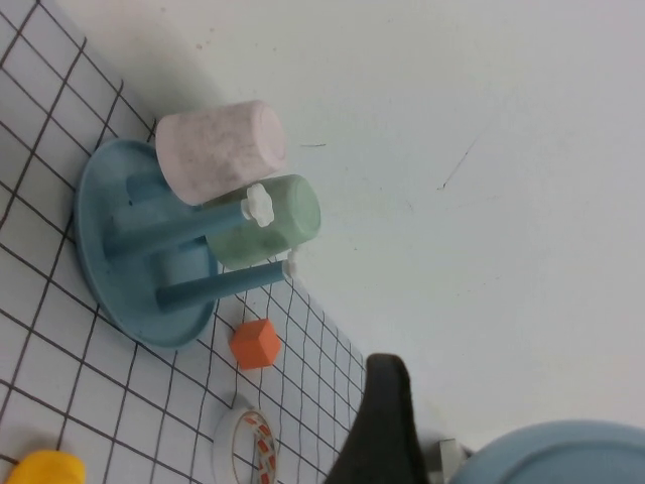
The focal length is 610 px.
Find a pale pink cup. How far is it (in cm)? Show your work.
Pixel: (217, 150)
Opposite edges: (160, 166), (283, 133)
Span in the image = sqrt((283 - 160)^2 + (166 - 133)^2) = 127 px
Physical span: about 10.3 cm
Distance from the camera = focal length * physical span / span in the image = 610 * 10.3 / 127 = 49.5 cm
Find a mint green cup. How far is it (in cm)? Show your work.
Pixel: (292, 214)
Opposite edges: (207, 244), (316, 197)
Span in the image = sqrt((316 - 207)^2 + (244 - 197)^2) = 119 px
Physical span: about 10.4 cm
Distance from the camera = focal length * physical span / span in the image = 610 * 10.4 / 119 = 53.3 cm
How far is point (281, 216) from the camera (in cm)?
51.3
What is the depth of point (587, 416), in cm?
118.3
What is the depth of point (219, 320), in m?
0.634
